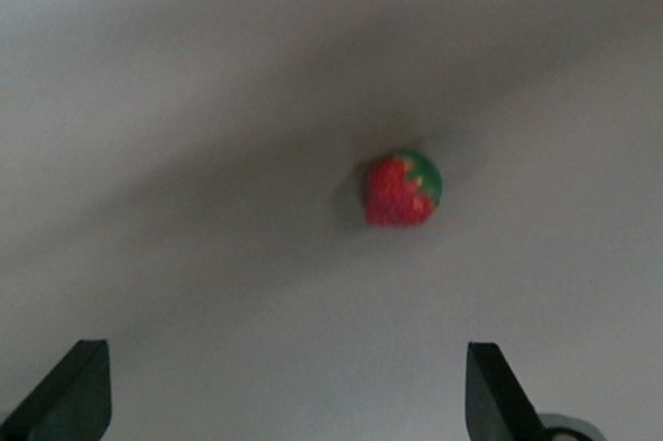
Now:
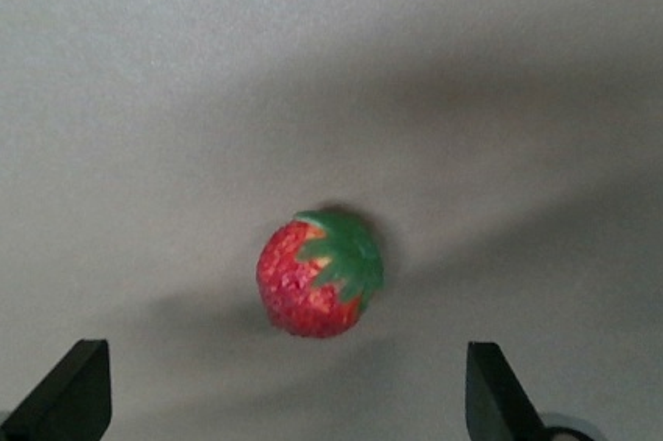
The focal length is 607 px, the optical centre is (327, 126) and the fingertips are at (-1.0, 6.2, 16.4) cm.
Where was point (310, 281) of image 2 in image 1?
[413, 195]
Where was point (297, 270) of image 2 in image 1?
[405, 190]
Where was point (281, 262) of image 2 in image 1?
[393, 185]
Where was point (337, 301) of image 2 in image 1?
[428, 204]
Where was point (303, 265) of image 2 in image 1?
[409, 186]
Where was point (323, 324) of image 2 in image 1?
[418, 218]
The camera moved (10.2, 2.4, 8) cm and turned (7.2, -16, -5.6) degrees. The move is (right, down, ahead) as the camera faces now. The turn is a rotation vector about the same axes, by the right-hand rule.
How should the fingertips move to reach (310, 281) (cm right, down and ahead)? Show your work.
Match in image 1: (413, 195)
Lens distortion: small
Corrected for the turn = (413, 195) rotated by (-7.2, 16, 5.6) degrees = (590, 301)
Shift in x = 590 - 310 = 280 px
Pixels from centre = 590 - 327 = 263 px
Depth = (focal length * move right - pixels from centre * move ahead) / shift = (607 * 10.2 - 263 * 8) / 280 = (6191.4 - 2104) / 280 = 4087.4 / 280 = 14.6 cm
Right of the camera = (x - centre x) * depth / focal length = (310 - 327) * 14.6 / 607 = -0.4 cm
Down from the camera = (y - centre y) * depth / focal length = (281 - 126) * 14.6 / 607 = 3.7 cm
From the fingertips = (right, down, depth) - fingertips = (-0.4, 3.7, 14.6) - (-1.0, 6.2, 16.4) = (0.6, -2.5, -1.8) cm
Between the fingers? no
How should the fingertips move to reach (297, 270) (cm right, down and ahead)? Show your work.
Match in image 1: (405, 190)
Lens distortion: small
Corrected for the turn = (405, 190) rotated by (-7.2, 16, 5.6) degrees = (581, 294)
Shift in x = 581 - 297 = 284 px
Pixels from centre = 581 - 327 = 254 px
Depth = (focal length * move right - pixels from centre * move ahead) / shift = (607 * 10.2 - 254 * 8) / 284 = (6191.4 - 2032) / 284 = 4159.4 / 284 = 14.6 cm
Right of the camera = (x - centre x) * depth / focal length = (297 - 327) * 14.6 / 607 = -0.7 cm
Down from the camera = (y - centre y) * depth / focal length = (270 - 126) * 14.6 / 607 = 3.5 cm
From the fingertips = (right, down, depth) - fingertips = (-0.7, 3.5, 14.6) - (-1.0, 6.2, 16.4) = (0.3, -2.7, -1.8) cm
Between the fingers? no
